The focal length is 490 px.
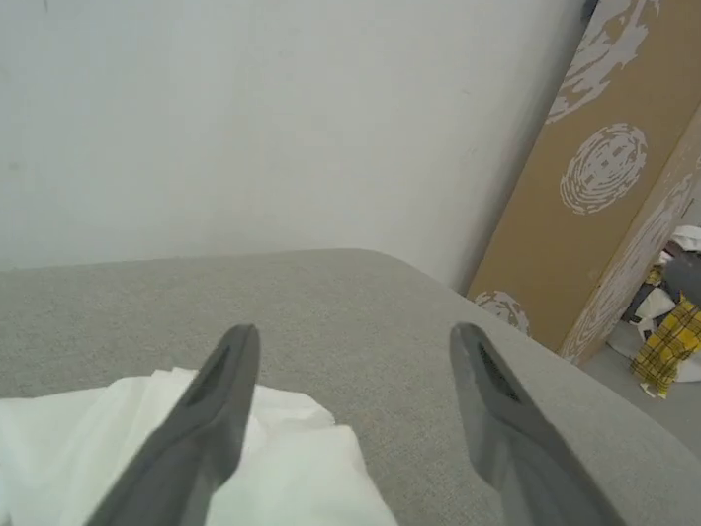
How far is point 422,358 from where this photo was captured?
1.361ft

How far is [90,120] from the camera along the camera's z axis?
507mm

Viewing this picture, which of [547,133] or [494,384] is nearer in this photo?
[494,384]

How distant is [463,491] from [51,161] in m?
0.490

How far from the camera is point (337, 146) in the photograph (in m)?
0.735

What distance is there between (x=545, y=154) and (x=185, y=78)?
2.776ft

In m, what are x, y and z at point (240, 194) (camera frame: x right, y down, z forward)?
(-0.148, -0.091, 0.665)

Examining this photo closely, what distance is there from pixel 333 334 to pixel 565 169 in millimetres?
883

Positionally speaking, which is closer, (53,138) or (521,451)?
(521,451)

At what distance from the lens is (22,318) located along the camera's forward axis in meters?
0.333

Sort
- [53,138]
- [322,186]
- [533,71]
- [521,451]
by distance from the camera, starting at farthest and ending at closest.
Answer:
[533,71] > [322,186] > [53,138] > [521,451]

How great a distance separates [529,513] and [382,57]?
0.716 meters

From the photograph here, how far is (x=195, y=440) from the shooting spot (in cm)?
7.4

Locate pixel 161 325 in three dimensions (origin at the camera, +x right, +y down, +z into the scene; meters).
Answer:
(-0.138, 0.046, 0.362)

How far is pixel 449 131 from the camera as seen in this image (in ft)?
2.911

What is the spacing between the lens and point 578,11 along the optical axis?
3.133 ft

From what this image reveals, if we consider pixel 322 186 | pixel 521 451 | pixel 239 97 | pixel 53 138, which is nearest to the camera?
pixel 521 451

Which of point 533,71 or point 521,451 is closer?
point 521,451

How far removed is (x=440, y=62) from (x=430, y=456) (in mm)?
656

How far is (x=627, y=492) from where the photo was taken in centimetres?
33.7

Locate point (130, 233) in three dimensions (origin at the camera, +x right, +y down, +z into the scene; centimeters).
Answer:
(-26.4, -3.4, 59.4)

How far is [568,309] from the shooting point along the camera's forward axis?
112.3cm

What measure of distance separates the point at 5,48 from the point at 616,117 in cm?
104.0
